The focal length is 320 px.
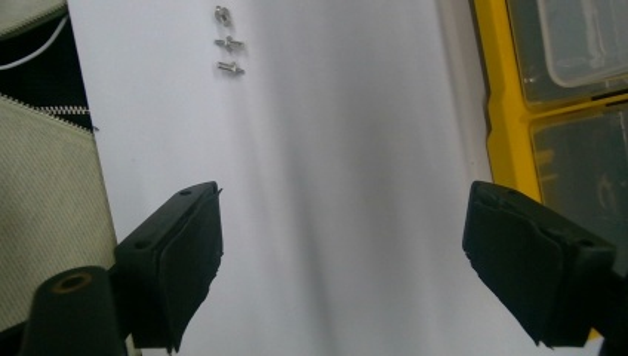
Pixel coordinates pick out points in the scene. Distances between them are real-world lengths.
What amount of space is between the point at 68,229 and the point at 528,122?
305mm

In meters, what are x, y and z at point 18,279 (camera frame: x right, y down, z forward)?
(-0.176, 0.060, 0.191)

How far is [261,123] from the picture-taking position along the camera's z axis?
0.680ft

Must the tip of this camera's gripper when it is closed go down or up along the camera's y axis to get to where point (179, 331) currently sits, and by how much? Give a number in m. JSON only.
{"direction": "down", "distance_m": 0.025}

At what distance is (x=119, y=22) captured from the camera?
0.193 m

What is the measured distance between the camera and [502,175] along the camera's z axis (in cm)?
22.3

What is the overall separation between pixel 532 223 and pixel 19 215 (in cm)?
25.4

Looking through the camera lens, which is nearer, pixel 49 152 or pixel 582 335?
pixel 582 335

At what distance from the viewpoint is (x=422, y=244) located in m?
0.227

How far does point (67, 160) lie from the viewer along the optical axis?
0.203 metres

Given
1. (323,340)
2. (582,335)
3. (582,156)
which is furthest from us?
(323,340)

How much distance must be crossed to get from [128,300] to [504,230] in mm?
86

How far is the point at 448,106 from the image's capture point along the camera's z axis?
22.7cm

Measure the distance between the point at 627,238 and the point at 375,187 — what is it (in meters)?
0.135

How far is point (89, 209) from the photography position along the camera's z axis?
0.210 m

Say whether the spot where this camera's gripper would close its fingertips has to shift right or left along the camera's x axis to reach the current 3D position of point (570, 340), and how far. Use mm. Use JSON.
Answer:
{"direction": "right", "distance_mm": 45}

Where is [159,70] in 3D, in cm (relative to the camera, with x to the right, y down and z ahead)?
(-9.5, -6.7, 19.7)

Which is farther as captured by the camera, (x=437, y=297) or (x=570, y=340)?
(x=437, y=297)

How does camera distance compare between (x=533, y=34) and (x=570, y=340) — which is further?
(x=533, y=34)

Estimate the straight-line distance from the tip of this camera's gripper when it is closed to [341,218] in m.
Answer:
0.106

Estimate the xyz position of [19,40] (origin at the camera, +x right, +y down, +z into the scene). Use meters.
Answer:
(-0.188, -0.089, 0.205)

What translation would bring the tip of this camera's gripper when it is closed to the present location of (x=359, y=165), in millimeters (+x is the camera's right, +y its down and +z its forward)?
(22, -17, 106)

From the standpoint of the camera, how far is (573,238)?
0.063 metres

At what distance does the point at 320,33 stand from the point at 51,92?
0.599 feet

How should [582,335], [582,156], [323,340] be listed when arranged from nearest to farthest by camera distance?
1. [582,335]
2. [582,156]
3. [323,340]

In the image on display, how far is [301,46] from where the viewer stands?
0.211 meters
